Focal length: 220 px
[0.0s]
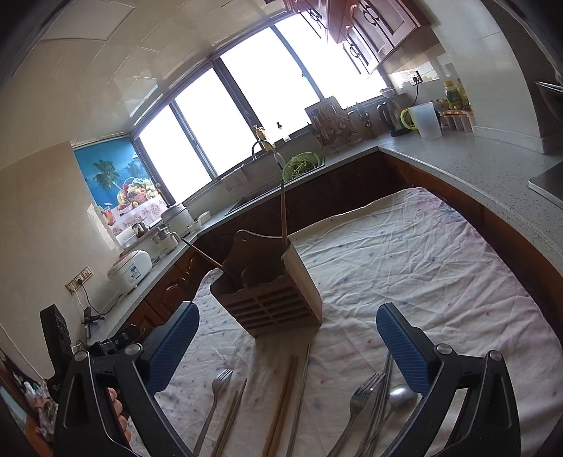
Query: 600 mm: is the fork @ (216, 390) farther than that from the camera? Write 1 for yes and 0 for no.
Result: 0
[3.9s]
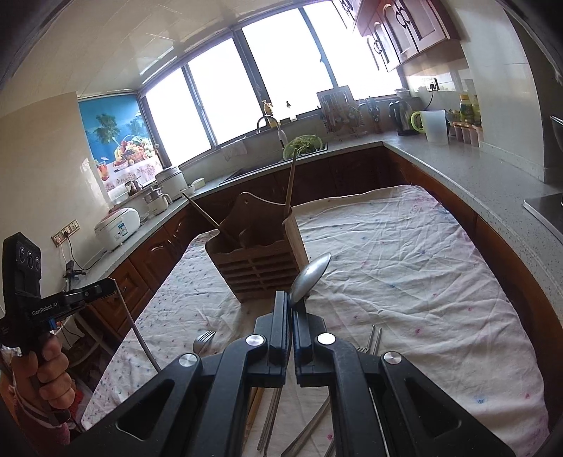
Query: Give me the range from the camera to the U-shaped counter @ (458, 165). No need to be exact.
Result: 487 mm.
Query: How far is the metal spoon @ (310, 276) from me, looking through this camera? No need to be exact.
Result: 110 mm.
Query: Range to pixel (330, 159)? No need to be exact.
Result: 1232 mm.
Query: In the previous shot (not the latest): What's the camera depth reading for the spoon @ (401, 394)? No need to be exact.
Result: 175 mm.
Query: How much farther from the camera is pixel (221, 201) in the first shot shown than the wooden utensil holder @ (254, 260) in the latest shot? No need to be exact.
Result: 1715 mm.
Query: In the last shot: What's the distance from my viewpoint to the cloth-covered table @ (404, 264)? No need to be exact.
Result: 340 mm.
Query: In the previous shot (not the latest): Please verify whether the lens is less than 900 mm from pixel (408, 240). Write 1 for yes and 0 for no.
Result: 1
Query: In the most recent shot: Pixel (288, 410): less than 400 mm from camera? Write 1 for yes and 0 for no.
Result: 1
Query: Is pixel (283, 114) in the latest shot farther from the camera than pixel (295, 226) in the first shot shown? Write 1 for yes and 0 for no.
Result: 1
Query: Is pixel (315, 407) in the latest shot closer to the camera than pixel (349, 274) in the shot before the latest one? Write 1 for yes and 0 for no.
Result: 1
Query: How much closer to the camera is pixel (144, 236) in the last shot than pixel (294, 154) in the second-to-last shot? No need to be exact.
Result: 621 mm.
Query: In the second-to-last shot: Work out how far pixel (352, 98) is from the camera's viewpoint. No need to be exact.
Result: 1561 mm.
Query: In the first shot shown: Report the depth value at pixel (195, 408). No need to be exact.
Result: 278 mm.
